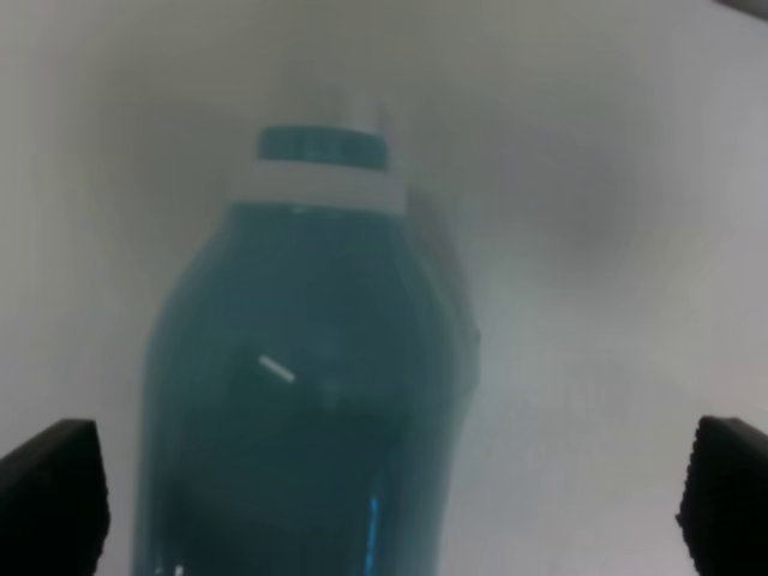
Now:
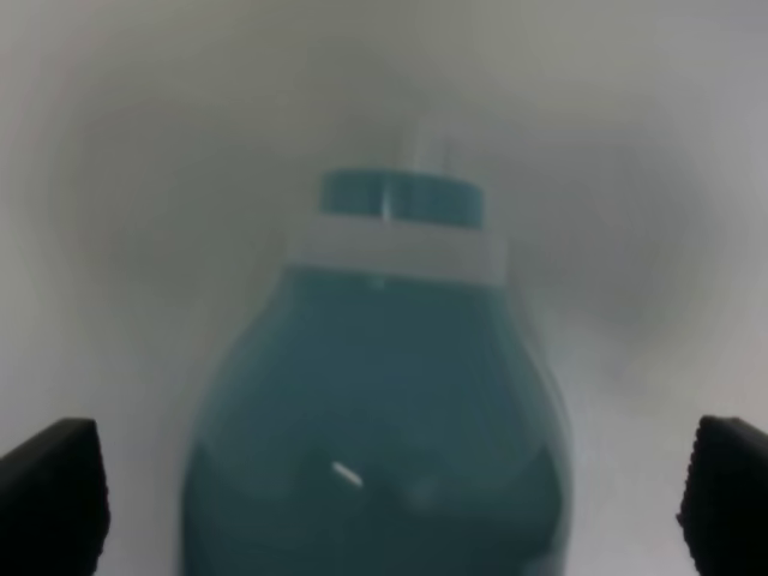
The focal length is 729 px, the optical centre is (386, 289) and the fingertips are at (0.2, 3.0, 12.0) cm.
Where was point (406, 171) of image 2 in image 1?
[329, 127]
